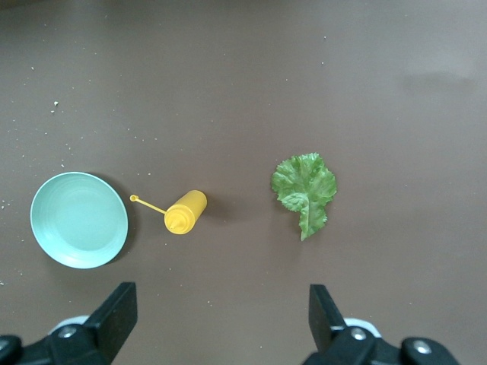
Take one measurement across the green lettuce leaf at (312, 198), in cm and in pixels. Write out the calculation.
Physical size ≈ 14.2 cm
Edge pixels: (289, 158), (325, 221)
Apparent size = √((325 - 289)² + (221 - 158)²) = 73 px
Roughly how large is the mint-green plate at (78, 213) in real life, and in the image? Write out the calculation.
Physical size ≈ 19.5 cm
Edge pixels: (30, 220), (127, 220)
Apparent size = 127 - 30 = 97 px
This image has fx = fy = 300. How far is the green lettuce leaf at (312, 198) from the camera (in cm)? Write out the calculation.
Depth = focal length × physical size / apparent size = 300 × 14.2 / 73 = 58.4 cm
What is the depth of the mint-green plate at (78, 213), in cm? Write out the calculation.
Depth = focal length × physical size / apparent size = 300 × 19.5 / 97 = 60.3 cm
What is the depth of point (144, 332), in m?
0.637
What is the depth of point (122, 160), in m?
0.585
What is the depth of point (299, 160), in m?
0.564
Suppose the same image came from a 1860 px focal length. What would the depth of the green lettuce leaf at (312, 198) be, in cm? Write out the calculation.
Depth = focal length × physical size / apparent size = 1860 × 14.2 / 73 = 361.8 cm
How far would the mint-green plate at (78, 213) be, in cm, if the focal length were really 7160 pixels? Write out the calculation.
Depth = focal length × physical size / apparent size = 7160 × 19.5 / 97 = 1439.4 cm
